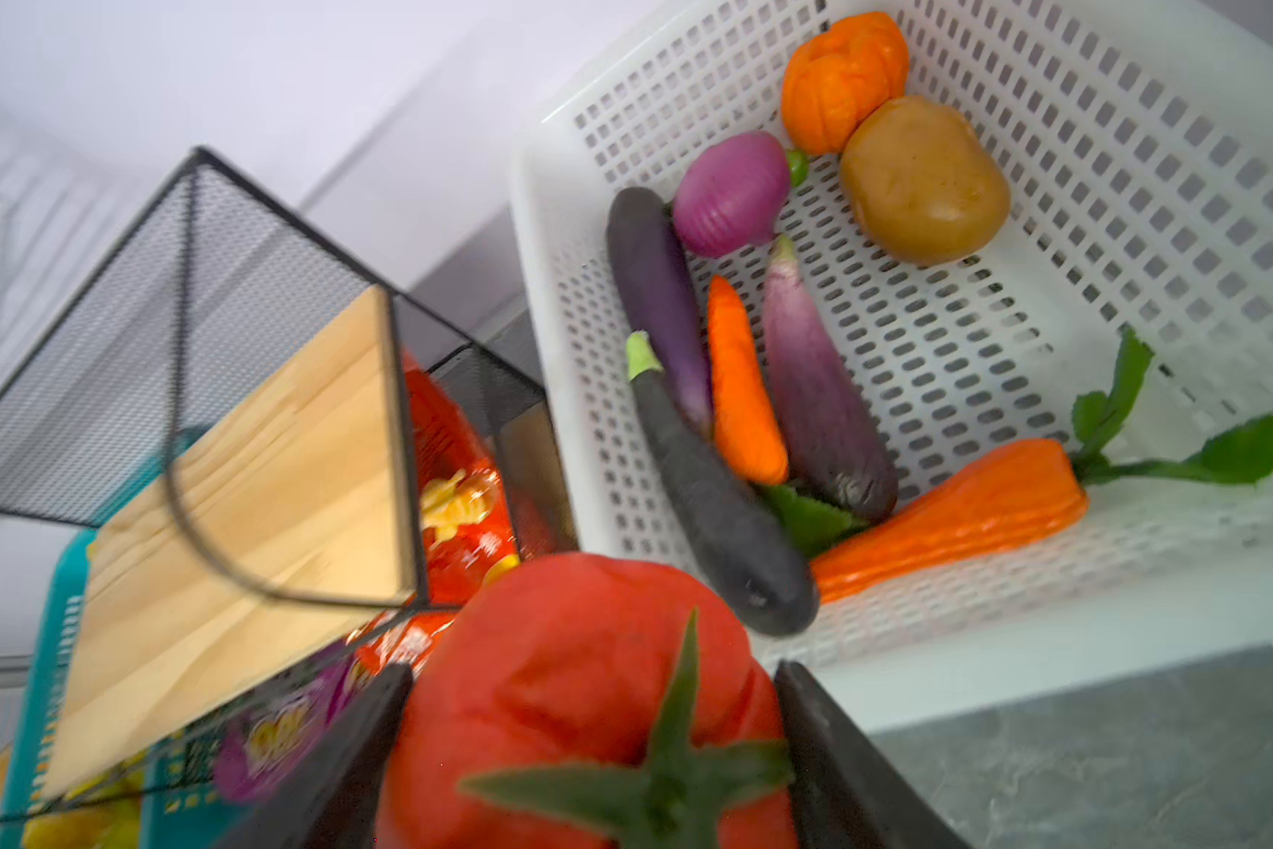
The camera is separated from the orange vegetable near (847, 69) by 270 mm.
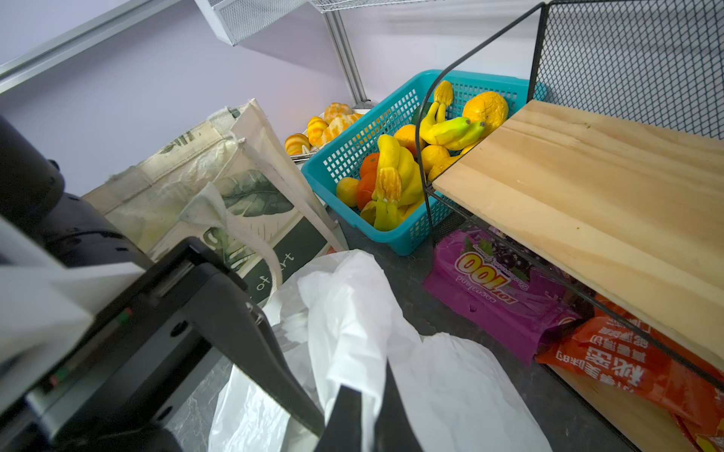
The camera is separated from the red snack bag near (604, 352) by 208 mm.
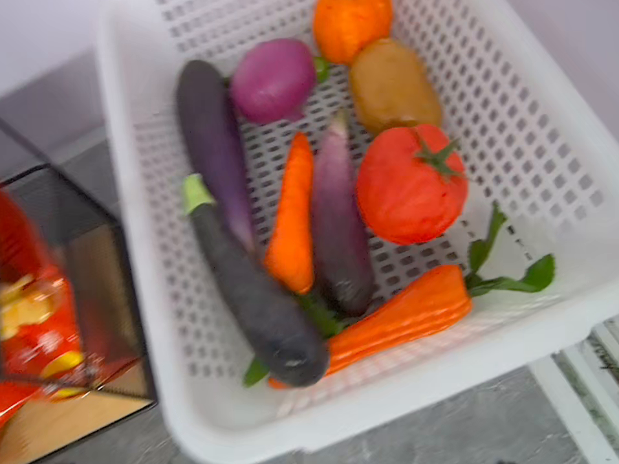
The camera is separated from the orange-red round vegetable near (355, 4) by 345 mm.
